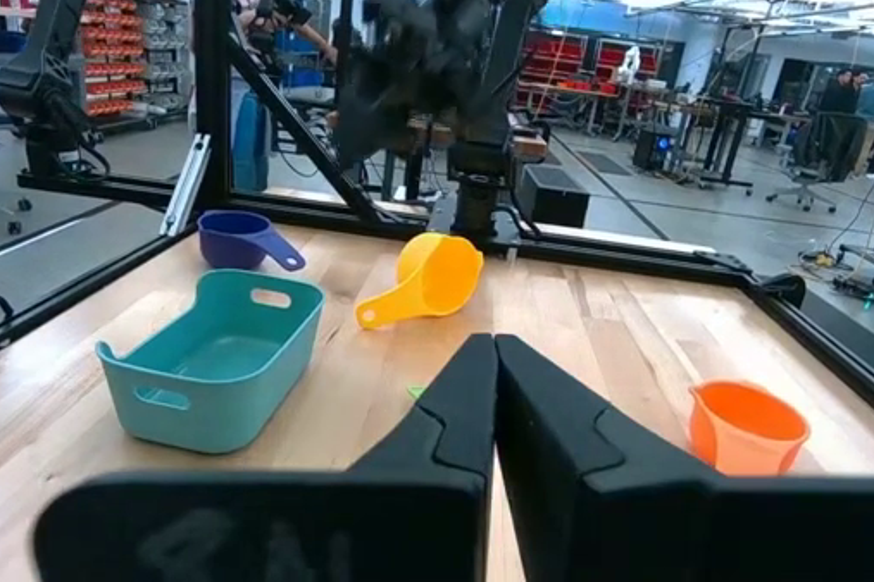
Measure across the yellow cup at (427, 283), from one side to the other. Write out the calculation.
Real size: about 10.3 cm
Edge pixels: (396, 323), (464, 239)
Size in pixels = sqrt((464 - 396)^2 + (323 - 239)^2) = 108 px
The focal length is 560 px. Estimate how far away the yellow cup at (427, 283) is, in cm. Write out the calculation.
Depth = focal length * real size / size in pixels = 560 * 10.3 / 108 = 53.4 cm
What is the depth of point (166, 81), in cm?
510.7
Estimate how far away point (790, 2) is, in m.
4.488
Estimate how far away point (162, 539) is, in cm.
3.4
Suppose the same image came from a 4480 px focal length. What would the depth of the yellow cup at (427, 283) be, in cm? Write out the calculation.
Depth = focal length * real size / size in pixels = 4480 * 10.3 / 108 = 427.3 cm
